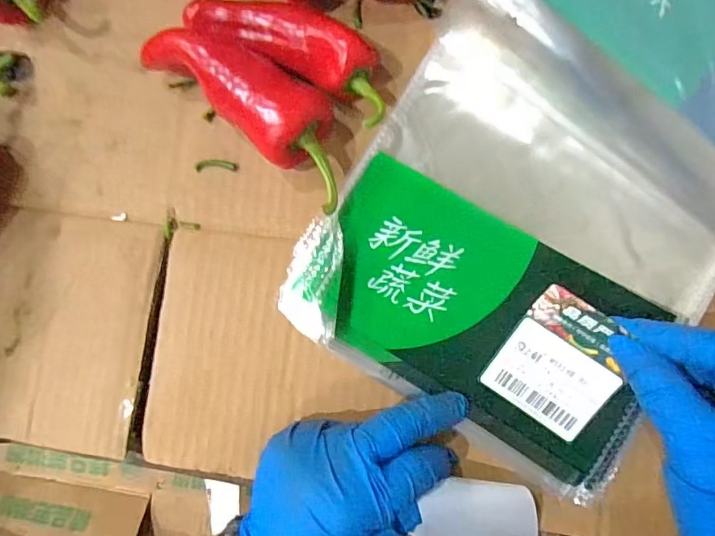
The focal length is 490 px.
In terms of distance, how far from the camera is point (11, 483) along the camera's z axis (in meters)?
1.137

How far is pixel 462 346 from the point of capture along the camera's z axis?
0.946ft

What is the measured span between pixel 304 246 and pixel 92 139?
160 mm

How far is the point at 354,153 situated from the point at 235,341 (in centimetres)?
13.8

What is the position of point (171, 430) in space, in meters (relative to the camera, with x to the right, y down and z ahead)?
(-0.116, 0.101, 0.296)

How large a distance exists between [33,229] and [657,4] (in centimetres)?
37.1

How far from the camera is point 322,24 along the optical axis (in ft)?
0.926

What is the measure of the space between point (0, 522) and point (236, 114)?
4.199ft

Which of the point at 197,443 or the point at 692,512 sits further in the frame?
the point at 197,443

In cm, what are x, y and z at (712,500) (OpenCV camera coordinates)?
(15.5, 10.2, 22.7)

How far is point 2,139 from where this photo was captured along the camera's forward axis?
31.0cm

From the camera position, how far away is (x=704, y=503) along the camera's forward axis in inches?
9.01

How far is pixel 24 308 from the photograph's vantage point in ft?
0.993

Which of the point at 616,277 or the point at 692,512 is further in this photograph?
the point at 616,277

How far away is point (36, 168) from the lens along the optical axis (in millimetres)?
312

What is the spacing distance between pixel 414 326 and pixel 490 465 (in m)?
0.089

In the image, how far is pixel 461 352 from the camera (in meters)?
0.288

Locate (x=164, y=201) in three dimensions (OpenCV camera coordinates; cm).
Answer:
(-12.5, -4.3, 30.5)

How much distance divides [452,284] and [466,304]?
0.014 meters

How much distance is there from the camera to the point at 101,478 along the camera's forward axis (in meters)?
1.099

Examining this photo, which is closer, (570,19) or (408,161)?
(570,19)
